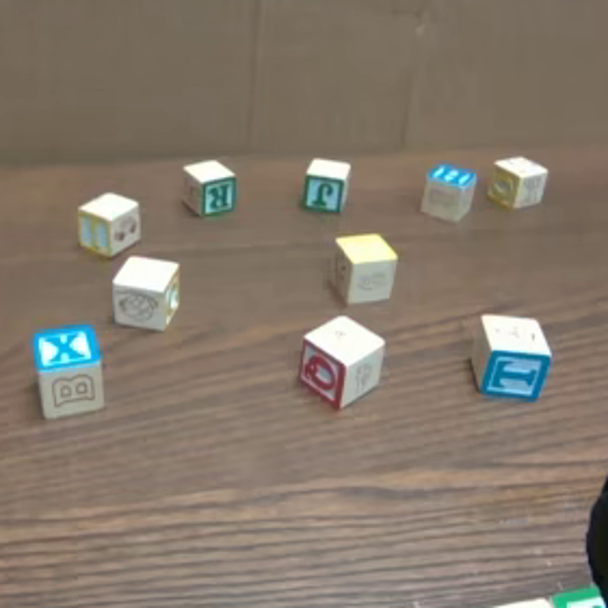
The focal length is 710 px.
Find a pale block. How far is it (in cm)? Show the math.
Position in the image: (146, 278)
Edge pixels: (114, 287), (178, 298)
Size in pixels = √((178 − 114)² + (298 − 287)²) = 65 px
Real size ≈ 3.7 cm
Distance = focal length × real size / size in pixels = 710 × 3.7 / 65 = 40.4 cm
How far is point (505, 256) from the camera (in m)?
0.49
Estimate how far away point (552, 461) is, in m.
0.32
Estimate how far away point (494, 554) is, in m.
0.28
